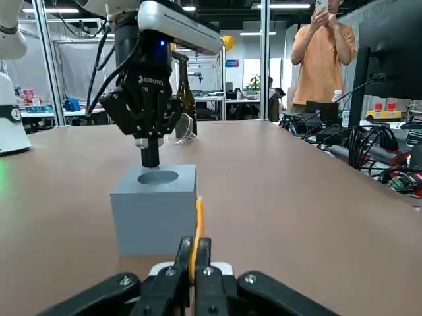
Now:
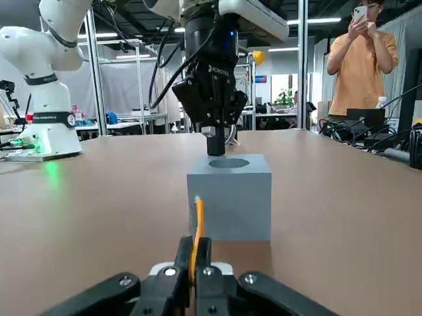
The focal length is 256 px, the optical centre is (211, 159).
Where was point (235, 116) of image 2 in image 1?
[169, 126]
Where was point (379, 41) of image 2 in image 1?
[339, 33]
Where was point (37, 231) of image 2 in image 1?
out of view
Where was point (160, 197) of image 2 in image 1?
[102, 203]
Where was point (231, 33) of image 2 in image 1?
[161, 43]
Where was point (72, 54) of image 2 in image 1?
[13, 41]
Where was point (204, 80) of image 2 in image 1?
[134, 92]
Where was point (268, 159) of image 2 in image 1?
[221, 156]
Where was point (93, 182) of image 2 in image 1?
[36, 185]
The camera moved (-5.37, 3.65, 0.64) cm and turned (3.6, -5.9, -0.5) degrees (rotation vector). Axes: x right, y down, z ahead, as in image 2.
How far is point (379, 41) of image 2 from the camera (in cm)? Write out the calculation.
Same point in image 1: (339, 33)
Lens distortion: small
Without the rotation = (339, 33) rotated by (-3.6, 5.9, 0.5) degrees = (371, 47)
Shift in x = 371 − 379 = -8 px, too small to triangulate
Depth ≈ 174.3 cm
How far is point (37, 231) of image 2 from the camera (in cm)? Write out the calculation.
Same point in image 1: out of view, so can't triangulate
Depth ≈ 32.8 cm
